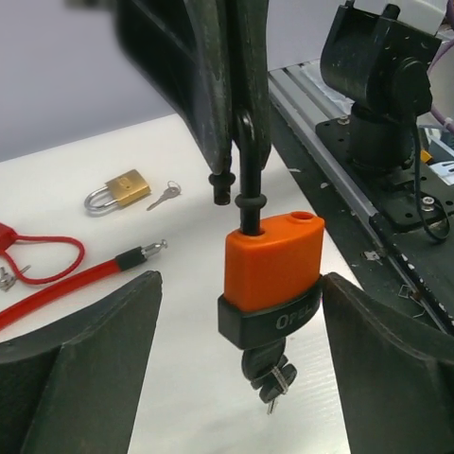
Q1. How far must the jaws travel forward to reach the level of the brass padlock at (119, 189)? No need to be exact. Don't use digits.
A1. Two hundred twenty-four millimetres

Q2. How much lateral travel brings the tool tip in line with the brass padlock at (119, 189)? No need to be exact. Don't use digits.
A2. Left one hundred forty-three millimetres

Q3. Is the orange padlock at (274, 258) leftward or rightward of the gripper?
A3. Right

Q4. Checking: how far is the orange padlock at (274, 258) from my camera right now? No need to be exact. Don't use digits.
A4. One hundred twenty-three millimetres

